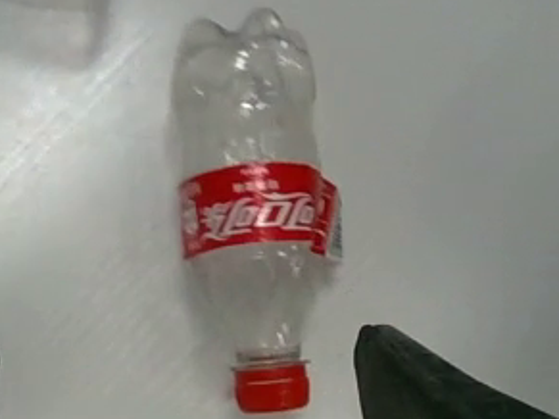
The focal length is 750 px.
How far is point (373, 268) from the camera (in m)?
0.346
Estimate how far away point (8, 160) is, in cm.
33.0
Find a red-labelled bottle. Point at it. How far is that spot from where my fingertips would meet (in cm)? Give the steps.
Where the fingertips would meet: pixel (171, 338), depth ~ 14.9 cm
Red-labelled bottle: pixel (250, 220), depth ~ 28.1 cm
Forward = object depth - fingertip depth = 28.1 - 14.9 = 13.2 cm
Right of the fingertips ~ 2.4 cm
Down from the fingertips ~ -3.0 cm
Straight-line distance = sqrt(forward**2 + right**2 + down**2) = sqrt(13.2**2 + 2.4**2 + (-3.0)**2) = 13.7 cm
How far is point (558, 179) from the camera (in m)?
0.367
